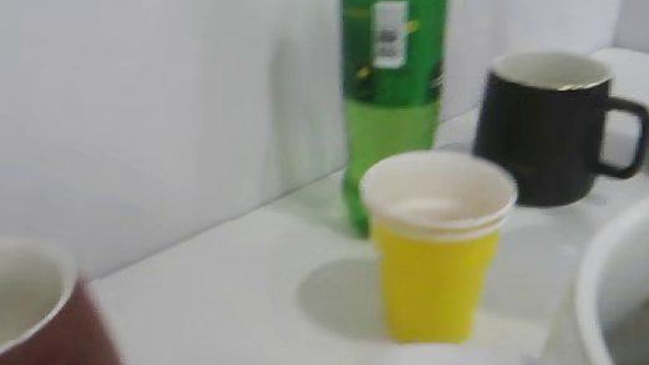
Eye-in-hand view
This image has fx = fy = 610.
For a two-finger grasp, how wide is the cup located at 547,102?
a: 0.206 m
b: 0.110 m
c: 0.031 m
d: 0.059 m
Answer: b
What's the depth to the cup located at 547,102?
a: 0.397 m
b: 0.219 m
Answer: a
